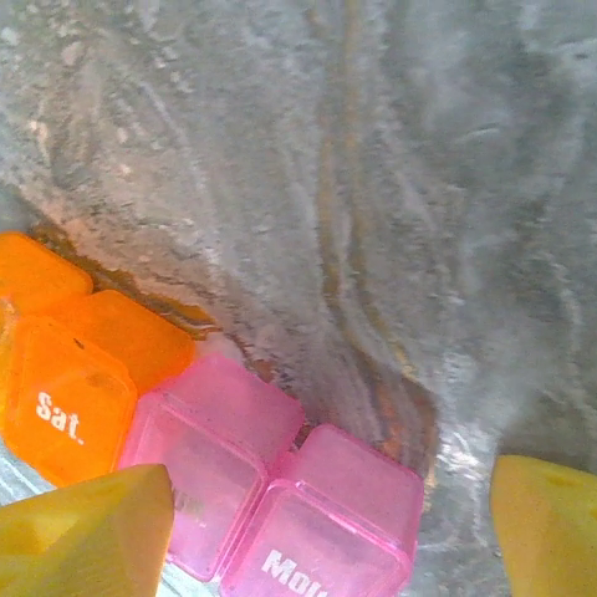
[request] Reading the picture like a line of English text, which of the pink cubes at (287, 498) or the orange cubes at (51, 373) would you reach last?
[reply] the pink cubes
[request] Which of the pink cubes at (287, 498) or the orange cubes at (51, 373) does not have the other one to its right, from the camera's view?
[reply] the pink cubes
